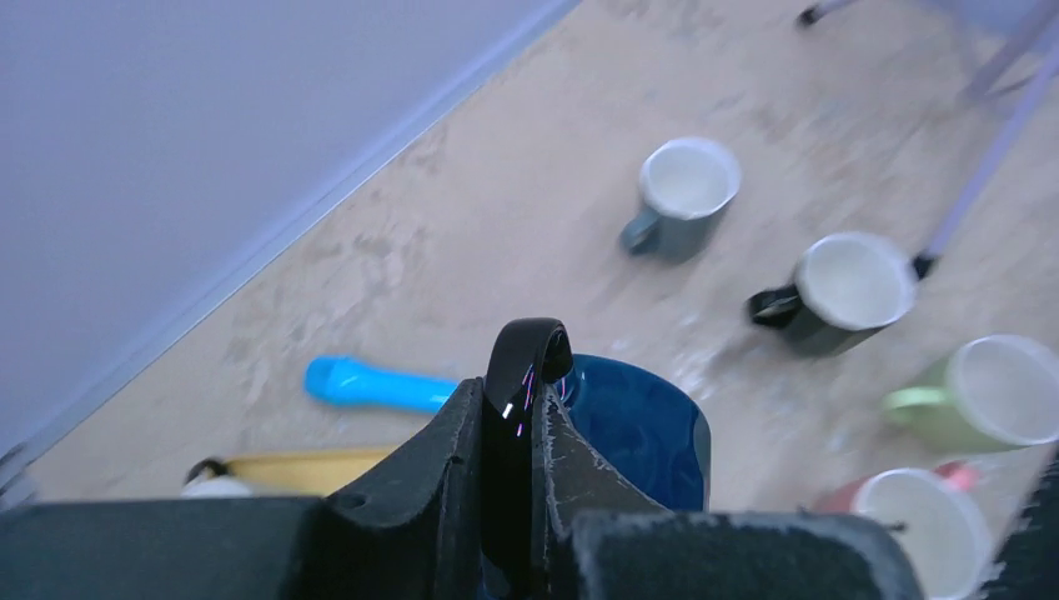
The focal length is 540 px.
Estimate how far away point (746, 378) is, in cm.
50.8
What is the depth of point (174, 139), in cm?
48.5
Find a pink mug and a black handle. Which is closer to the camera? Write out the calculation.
Pink mug: pixel (913, 499), depth ≈ 38.1 cm
Black handle: pixel (773, 305), depth ≈ 42.9 cm
Depths: 38.1 < 42.9
Closer: pink mug
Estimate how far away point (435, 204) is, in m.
0.616
